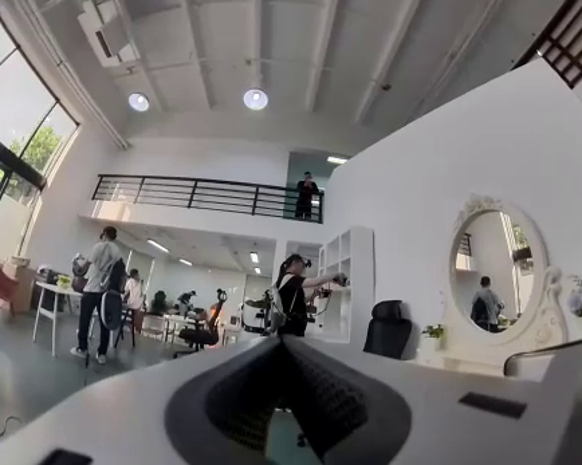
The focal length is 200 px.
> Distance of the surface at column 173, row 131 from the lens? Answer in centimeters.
About 451.9 cm from the camera.
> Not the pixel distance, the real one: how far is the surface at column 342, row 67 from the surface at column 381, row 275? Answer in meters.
It comes to 4.323 m.
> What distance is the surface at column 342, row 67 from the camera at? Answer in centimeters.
Depth: 361.7 cm.
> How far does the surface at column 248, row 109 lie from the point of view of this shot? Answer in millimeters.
4681 mm from the camera.
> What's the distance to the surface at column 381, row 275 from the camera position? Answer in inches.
68.4 in or so.
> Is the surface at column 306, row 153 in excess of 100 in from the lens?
Yep.
